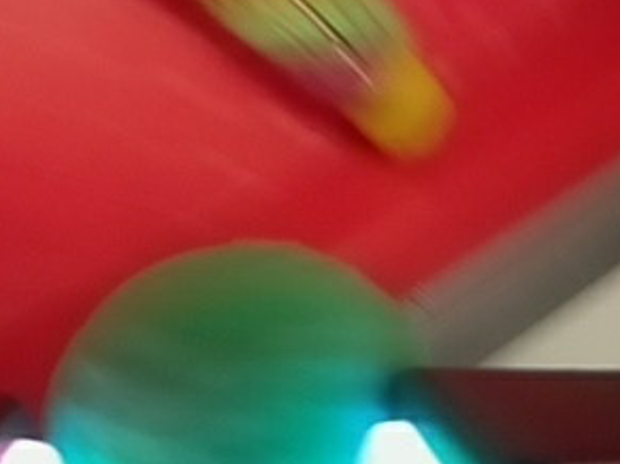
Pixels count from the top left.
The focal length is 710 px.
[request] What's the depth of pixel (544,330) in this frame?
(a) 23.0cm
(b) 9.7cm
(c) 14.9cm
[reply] (c) 14.9cm
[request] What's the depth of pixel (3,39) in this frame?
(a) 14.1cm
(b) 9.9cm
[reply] (b) 9.9cm
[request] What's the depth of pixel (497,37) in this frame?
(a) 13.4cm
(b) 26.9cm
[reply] (a) 13.4cm
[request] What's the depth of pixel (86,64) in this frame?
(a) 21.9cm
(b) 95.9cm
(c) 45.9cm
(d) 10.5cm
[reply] (d) 10.5cm
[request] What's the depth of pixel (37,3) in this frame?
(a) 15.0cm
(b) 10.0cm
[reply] (b) 10.0cm
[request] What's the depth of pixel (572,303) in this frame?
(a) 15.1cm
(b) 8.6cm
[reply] (a) 15.1cm
